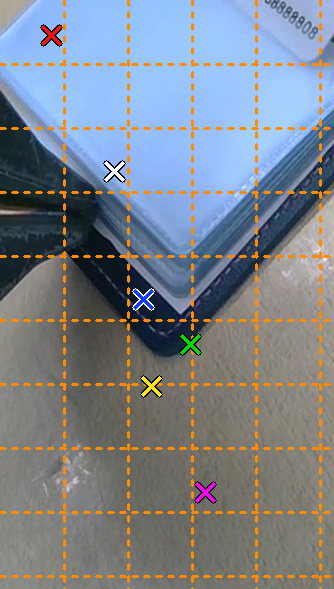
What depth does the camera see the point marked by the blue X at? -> about 13 centimeters
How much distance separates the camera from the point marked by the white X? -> about 14 centimeters
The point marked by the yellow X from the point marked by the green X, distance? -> about 1 centimeter
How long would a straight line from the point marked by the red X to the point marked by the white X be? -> about 5 centimeters
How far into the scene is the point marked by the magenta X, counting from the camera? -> about 12 centimeters
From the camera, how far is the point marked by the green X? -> about 13 centimeters
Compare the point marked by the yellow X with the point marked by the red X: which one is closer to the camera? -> the point marked by the yellow X
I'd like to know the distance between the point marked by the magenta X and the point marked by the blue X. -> about 4 centimeters
